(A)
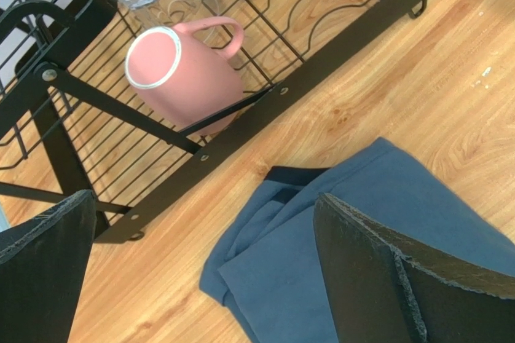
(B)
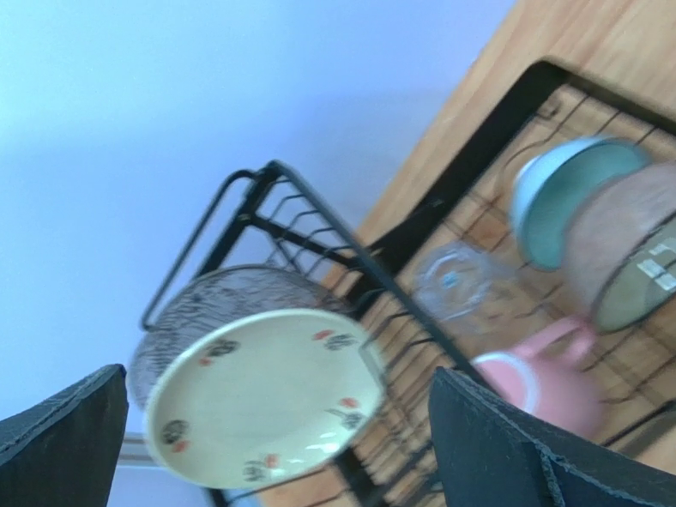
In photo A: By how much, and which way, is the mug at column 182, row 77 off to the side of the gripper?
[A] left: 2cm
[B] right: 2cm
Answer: A
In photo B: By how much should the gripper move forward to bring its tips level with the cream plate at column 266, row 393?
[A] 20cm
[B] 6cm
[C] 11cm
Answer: C
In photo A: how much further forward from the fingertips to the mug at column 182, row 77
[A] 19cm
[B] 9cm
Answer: A
